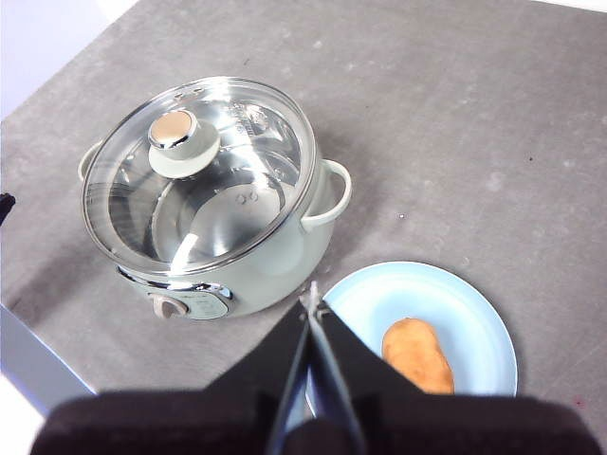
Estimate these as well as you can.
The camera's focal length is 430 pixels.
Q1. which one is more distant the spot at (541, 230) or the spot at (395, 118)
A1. the spot at (395, 118)

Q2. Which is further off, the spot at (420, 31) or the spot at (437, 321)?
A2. the spot at (420, 31)

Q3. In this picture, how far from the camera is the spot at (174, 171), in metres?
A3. 0.394 m

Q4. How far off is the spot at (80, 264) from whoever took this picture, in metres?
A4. 0.567 m

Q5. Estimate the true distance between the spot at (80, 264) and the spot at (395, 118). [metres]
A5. 0.466 m

